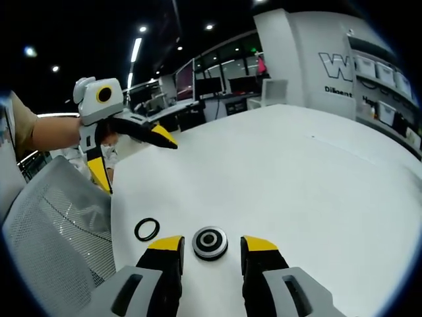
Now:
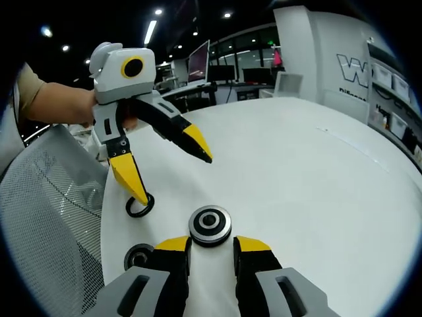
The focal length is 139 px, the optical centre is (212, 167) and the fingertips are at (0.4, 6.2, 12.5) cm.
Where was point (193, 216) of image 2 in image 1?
[195, 236]
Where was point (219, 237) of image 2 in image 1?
[217, 252]
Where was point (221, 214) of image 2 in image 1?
[218, 233]
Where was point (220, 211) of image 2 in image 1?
[217, 231]
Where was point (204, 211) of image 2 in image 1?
[204, 232]
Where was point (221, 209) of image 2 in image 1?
[217, 229]
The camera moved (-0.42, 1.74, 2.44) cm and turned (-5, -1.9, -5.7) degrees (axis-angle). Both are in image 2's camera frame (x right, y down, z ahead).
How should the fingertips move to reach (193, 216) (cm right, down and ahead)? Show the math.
Match in image 1: (195, 236)
Lens distortion: small
With the camera's turn undone = (195, 236) rotated by (5, 1.9, 5.7) degrees = (194, 220)
Disparity in y = 220 - 216 = 4 px, too small to triangulate
Depth by eye ≈ 13.5 cm
Right of the camera ≈ -1.9 cm
Down from the camera ≈ 4.9 cm
From the fingertips = (right, down, depth) - fingertips = (-1.9, 4.9, 13.5) - (0.4, 6.2, 12.5) = (-2.3, -1.3, 1.0) cm
Between the fingers? maybe
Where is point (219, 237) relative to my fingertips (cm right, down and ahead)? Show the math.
Match in image 1: (217, 252)
Lens distortion: too large to triangulate
Depth by eye ≈ 11.4 cm
Right of the camera ≈ 0.6 cm
Down from the camera ≈ 6.3 cm
From the fingertips = (right, down, depth) - fingertips = (0.6, 6.3, 11.4) - (0.4, 6.2, 12.5) = (0.2, 0.1, -1.1) cm
Between the fingers? yes
